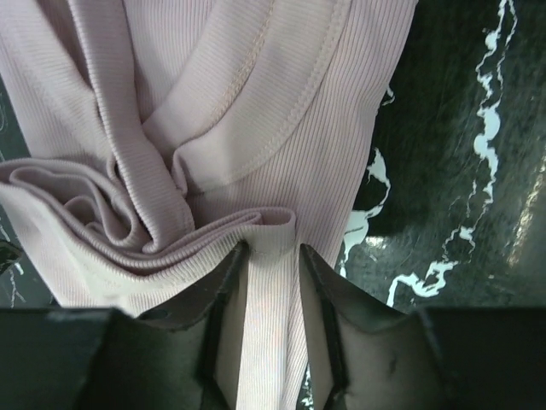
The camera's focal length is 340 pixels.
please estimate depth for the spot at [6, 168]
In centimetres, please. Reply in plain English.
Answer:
The spot at [6, 168] appears at a camera distance of 16.2 cm.
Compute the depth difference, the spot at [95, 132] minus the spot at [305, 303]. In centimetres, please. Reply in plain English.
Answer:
Along the depth axis, the spot at [95, 132] lies beyond the spot at [305, 303] by 2.3 cm.
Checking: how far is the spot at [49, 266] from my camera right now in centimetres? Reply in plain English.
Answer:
The spot at [49, 266] has a depth from the camera of 17.9 cm.
